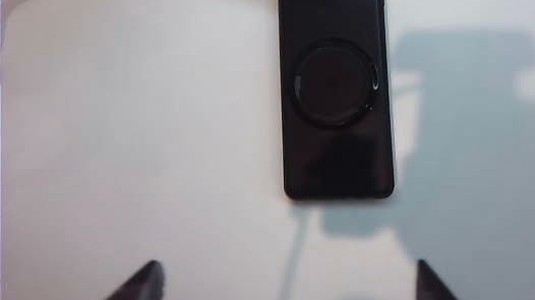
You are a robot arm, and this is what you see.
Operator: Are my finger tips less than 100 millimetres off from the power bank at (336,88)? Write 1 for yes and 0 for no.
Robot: 0
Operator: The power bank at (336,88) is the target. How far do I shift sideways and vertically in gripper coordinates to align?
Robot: 8 millimetres right / 71 millimetres down
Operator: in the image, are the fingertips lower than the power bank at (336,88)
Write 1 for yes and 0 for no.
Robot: 1
